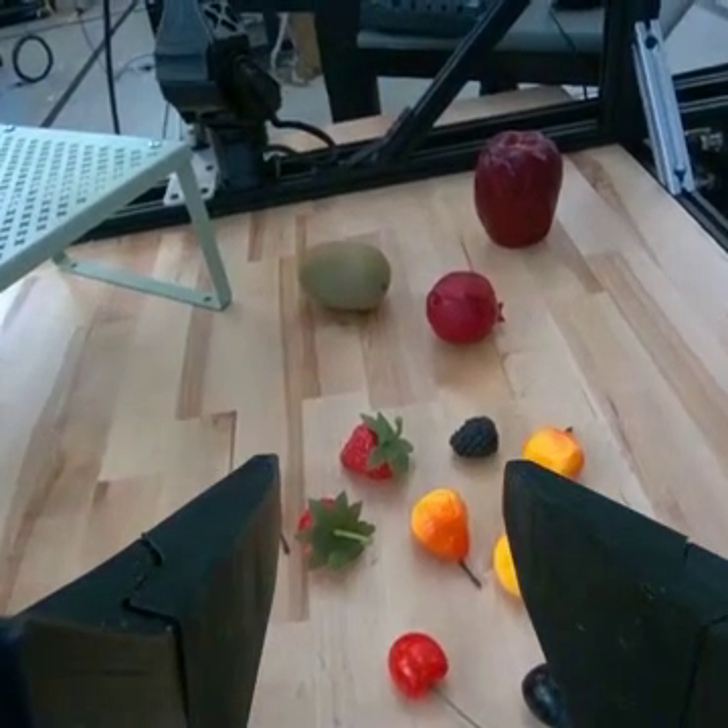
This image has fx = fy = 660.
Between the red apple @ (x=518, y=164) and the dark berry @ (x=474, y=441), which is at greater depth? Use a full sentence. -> Of the red apple @ (x=518, y=164) and the dark berry @ (x=474, y=441), the more distant from the viewpoint is the red apple.
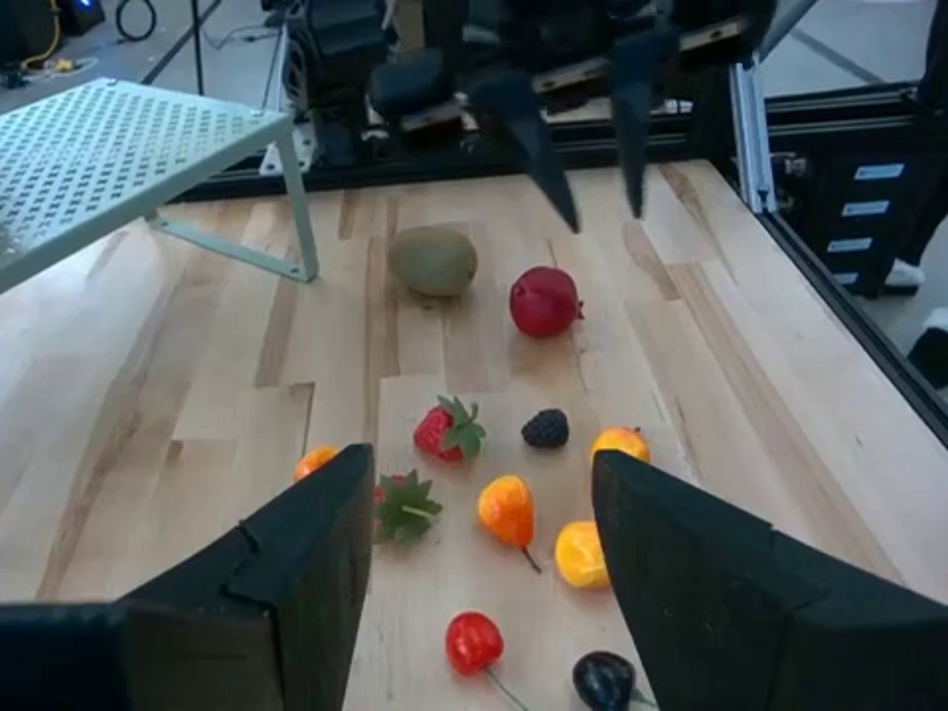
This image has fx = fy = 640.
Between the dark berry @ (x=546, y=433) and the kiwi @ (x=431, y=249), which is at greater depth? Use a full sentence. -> Of the dark berry @ (x=546, y=433) and the kiwi @ (x=431, y=249), the more distant from the viewpoint is the kiwi.
